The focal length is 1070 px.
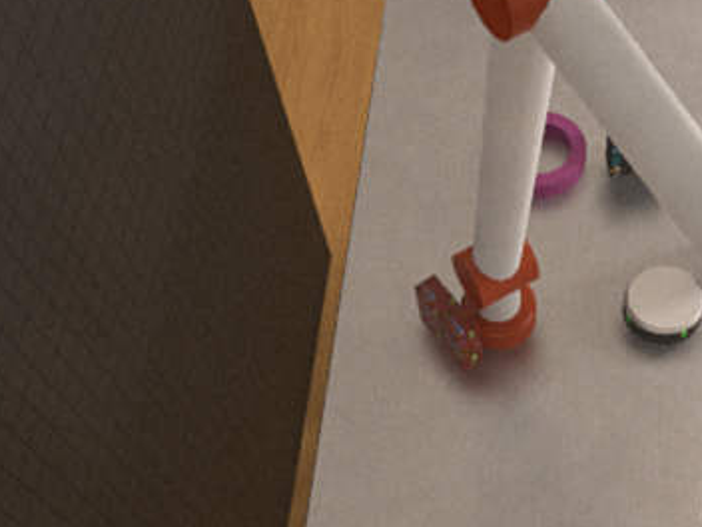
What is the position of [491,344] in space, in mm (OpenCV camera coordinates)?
(151, 87, 1139)

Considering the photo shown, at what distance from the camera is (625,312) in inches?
44.34

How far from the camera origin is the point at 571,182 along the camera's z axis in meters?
1.245

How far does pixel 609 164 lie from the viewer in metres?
1.243

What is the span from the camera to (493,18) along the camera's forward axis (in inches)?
26.64

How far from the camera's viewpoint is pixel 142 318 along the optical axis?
136.6cm

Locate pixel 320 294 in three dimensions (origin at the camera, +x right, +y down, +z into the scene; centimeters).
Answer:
(-6.4, 6.7, 230.2)

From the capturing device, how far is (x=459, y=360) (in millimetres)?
1127

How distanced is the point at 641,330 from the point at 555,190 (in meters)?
0.215

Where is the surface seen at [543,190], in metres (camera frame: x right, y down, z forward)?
(0.224, -0.085, 1.239)

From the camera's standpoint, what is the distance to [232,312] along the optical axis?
1.717 meters

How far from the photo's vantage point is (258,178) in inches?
72.68

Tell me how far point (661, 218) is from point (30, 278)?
0.683 m

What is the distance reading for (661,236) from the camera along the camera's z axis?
1196 millimetres

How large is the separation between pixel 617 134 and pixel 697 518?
0.507 metres
